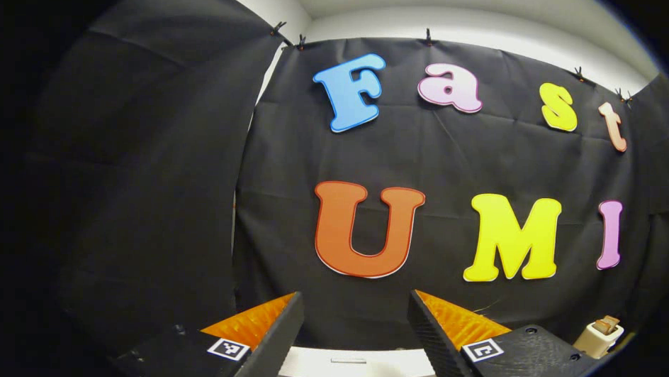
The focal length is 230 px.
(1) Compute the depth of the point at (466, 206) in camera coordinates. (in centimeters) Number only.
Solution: 57.7
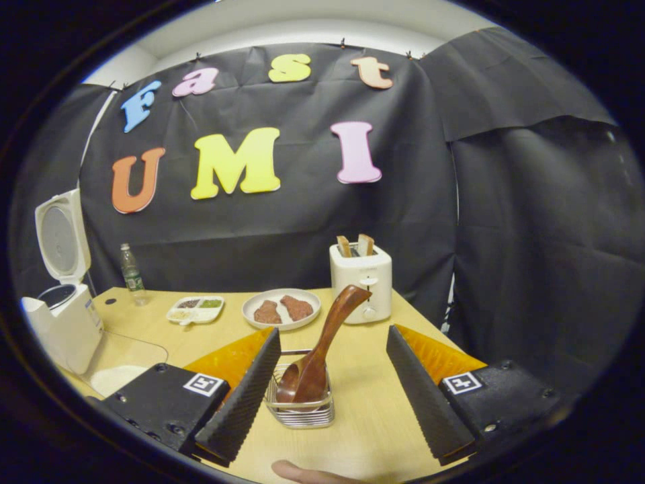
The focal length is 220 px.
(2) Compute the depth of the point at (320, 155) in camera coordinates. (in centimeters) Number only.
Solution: 72.5
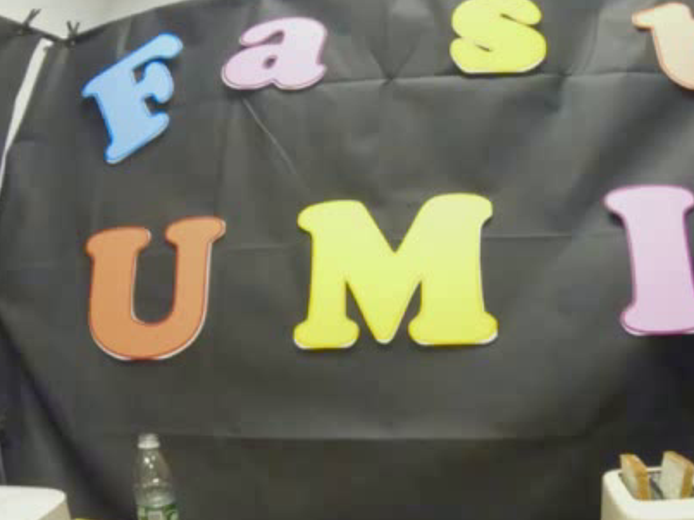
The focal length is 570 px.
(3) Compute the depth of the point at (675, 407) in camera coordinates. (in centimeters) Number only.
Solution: 74.9
